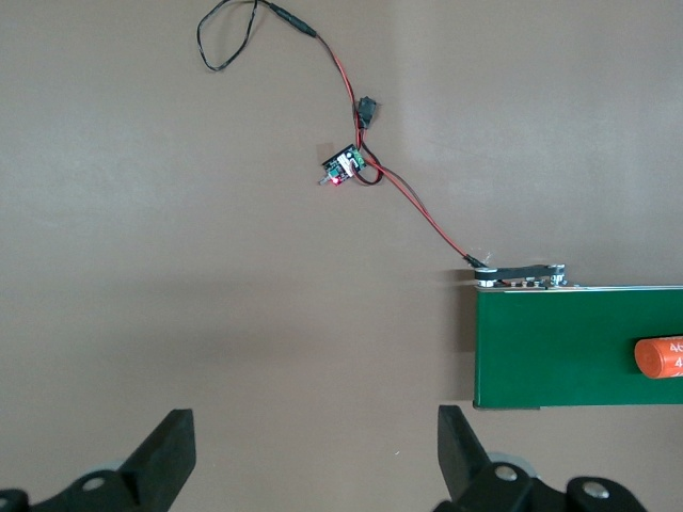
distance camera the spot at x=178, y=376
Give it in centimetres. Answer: 59.3
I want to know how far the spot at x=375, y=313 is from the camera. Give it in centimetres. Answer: 57.8
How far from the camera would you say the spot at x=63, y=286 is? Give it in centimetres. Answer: 58.0
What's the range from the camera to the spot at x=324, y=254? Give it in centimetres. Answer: 57.0
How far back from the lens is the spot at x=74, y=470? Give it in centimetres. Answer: 61.3
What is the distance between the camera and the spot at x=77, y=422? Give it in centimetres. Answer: 60.4
